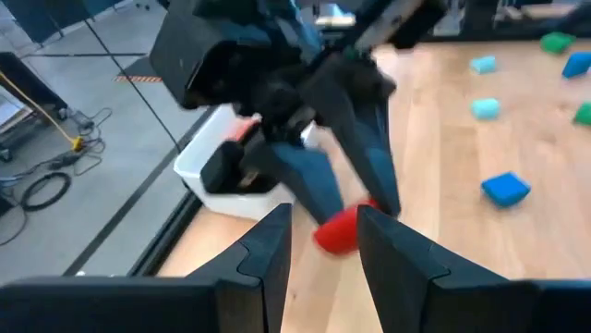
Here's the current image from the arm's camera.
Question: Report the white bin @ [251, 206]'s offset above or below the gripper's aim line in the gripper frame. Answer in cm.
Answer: Down by 10.8 centimeters.

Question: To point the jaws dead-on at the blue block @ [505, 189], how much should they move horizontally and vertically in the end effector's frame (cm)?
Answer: Right by 21.9 centimeters, down by 7.7 centimeters.

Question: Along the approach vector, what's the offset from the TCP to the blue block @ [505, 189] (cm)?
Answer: About 20.6 centimeters.

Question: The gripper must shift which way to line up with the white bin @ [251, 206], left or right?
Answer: Left.

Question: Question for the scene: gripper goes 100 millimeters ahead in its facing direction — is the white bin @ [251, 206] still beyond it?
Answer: Yep.

